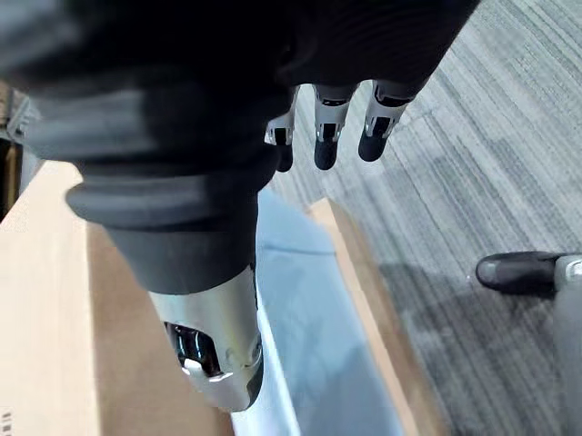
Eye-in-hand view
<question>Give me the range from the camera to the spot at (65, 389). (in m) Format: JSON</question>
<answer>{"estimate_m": 0.120}</answer>
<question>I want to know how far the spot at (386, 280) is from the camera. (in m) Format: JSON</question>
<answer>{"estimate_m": 0.591}</answer>
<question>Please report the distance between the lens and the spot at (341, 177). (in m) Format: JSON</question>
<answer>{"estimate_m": 0.689}</answer>
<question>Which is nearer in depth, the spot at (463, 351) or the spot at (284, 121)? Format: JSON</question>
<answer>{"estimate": "spot at (284, 121)"}</answer>
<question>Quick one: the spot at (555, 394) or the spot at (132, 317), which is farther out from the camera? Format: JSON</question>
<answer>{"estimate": "spot at (555, 394)"}</answer>
